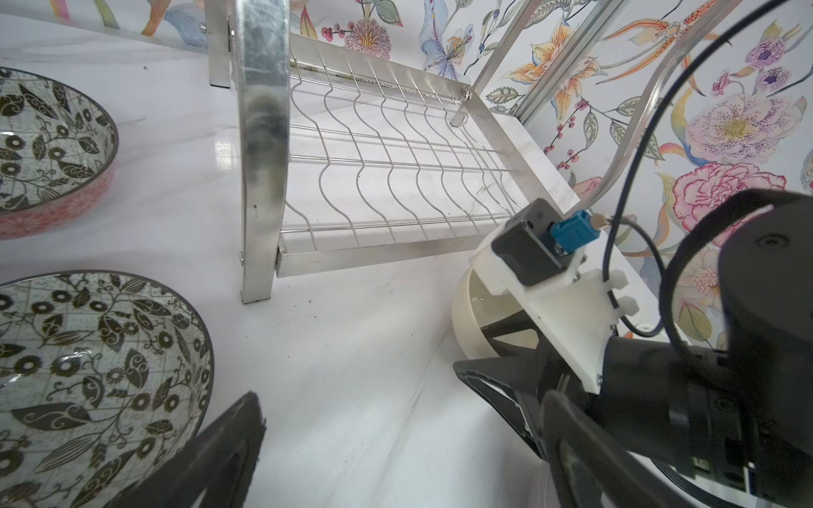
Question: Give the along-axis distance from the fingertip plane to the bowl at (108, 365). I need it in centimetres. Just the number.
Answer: 6.0

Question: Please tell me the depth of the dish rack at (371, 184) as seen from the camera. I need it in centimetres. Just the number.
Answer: 35.1

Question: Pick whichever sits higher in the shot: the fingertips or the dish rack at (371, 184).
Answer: the dish rack at (371, 184)

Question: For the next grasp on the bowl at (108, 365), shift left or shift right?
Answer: left

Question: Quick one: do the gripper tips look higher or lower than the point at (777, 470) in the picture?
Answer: higher

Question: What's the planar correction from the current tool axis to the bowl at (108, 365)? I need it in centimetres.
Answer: 17.0 left; 4.5 down

